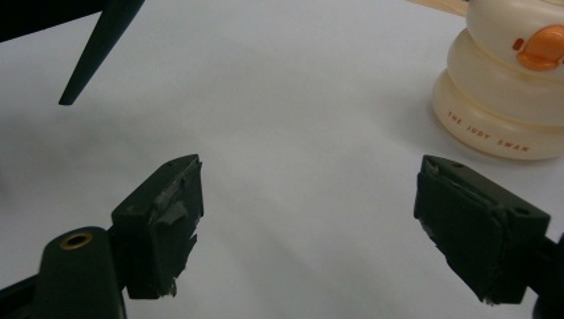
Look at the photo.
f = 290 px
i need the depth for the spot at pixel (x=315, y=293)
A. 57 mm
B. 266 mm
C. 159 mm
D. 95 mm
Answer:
C
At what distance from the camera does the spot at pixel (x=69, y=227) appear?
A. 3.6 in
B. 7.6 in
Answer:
B
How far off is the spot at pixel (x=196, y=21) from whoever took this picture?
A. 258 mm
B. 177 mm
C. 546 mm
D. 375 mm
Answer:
D
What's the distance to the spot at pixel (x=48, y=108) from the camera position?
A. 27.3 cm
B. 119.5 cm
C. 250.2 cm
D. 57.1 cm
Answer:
A
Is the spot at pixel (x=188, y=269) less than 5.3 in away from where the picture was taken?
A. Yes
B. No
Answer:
B
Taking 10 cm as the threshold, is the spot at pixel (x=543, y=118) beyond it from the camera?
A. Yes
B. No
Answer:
A
